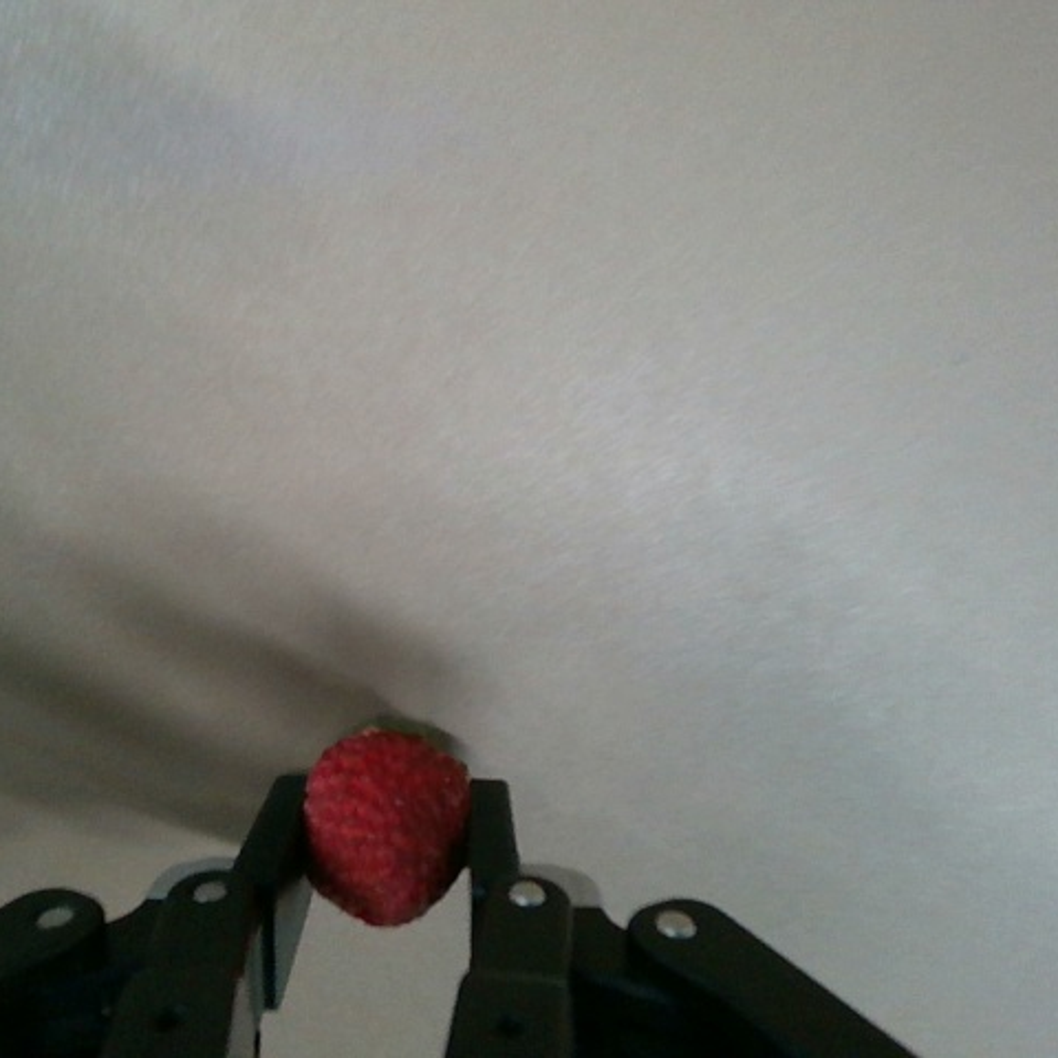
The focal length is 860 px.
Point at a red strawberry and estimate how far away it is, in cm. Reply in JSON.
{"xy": [384, 794], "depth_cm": 14.2}
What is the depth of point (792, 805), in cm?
17.5
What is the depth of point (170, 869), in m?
0.156
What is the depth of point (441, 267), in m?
0.139
